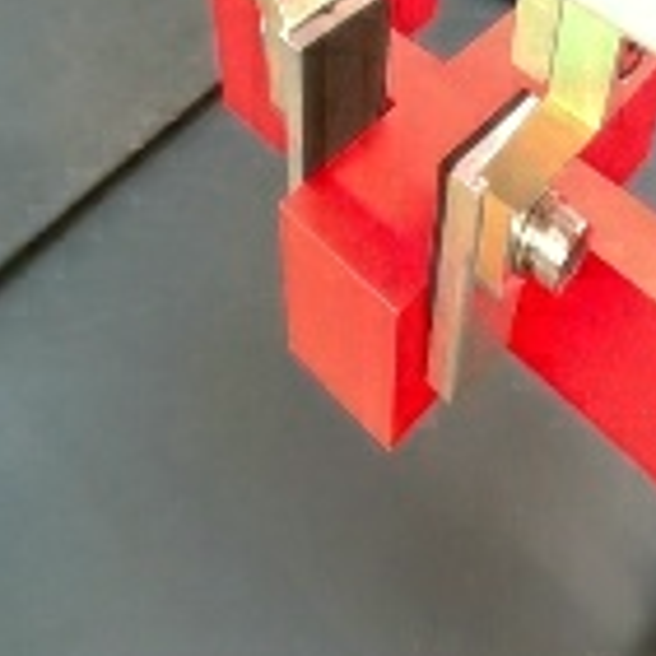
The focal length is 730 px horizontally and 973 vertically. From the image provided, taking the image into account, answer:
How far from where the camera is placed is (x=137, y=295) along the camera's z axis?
12.51 inches

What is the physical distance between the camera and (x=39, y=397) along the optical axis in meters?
0.296

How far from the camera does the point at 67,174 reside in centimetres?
34.0

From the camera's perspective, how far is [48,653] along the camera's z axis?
23.8 centimetres

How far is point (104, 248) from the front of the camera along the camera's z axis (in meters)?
0.336

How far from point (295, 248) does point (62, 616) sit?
0.497 feet

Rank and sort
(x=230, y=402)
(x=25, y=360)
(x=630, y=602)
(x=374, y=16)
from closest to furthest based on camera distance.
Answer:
(x=374, y=16), (x=630, y=602), (x=230, y=402), (x=25, y=360)

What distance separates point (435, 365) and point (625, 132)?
79 mm

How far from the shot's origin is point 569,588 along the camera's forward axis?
0.743ft

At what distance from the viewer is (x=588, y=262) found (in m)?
0.141

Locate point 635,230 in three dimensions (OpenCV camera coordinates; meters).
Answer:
(0.060, -0.014, 0.143)

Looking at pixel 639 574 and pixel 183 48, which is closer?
pixel 639 574

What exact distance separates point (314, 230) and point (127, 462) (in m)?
0.156

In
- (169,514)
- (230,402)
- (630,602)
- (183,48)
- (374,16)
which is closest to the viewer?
(374,16)

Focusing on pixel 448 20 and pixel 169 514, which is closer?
pixel 169 514

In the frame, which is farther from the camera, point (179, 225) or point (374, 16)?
point (179, 225)

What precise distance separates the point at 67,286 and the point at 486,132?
0.242 metres

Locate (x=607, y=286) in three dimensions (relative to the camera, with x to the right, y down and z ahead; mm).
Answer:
(54, -6, 140)

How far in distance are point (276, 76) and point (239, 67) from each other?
0.141 feet

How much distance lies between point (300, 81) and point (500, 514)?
0.146 meters

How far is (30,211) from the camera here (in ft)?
1.090

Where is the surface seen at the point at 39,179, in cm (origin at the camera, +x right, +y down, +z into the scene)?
(-12.8, -4.9, 33.5)

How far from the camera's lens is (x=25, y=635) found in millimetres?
242
